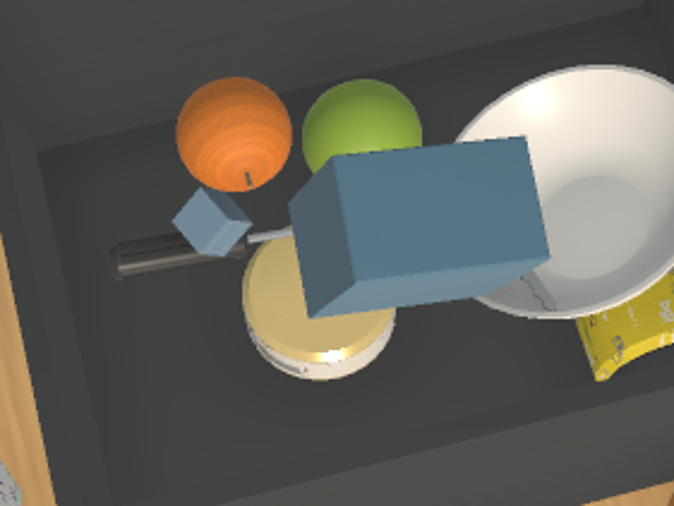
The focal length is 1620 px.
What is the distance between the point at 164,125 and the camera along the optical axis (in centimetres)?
96.8

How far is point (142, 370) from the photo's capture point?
2.959ft

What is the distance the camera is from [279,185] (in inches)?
37.38

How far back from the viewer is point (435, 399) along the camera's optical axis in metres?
0.89

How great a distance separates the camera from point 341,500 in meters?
0.74

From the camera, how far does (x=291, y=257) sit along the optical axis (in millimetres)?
891

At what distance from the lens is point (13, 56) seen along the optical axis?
2.849 feet

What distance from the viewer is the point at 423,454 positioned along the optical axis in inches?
27.93

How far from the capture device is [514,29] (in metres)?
0.98

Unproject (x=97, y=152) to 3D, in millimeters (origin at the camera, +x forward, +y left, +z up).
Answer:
(961, 142, 60)

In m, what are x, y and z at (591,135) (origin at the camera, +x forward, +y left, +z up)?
(0.865, -0.135, 0.062)
